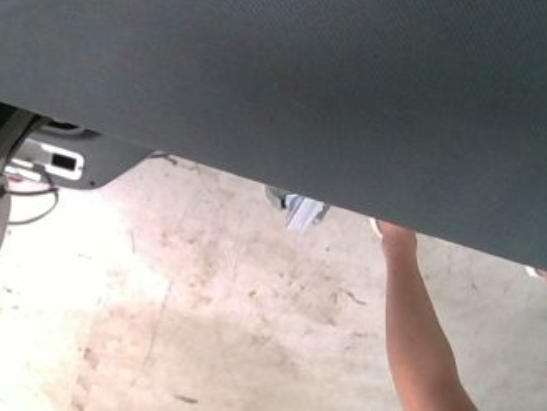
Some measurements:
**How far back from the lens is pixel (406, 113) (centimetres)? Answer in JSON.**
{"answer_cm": 19.7}

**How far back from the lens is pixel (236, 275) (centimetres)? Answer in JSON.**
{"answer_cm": 158.9}

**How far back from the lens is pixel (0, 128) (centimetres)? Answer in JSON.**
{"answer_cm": 59.3}

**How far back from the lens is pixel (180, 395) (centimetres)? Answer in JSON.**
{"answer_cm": 201.8}

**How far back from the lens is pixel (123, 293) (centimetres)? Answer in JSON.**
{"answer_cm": 167.0}

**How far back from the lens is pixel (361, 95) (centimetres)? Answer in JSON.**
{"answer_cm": 19.4}

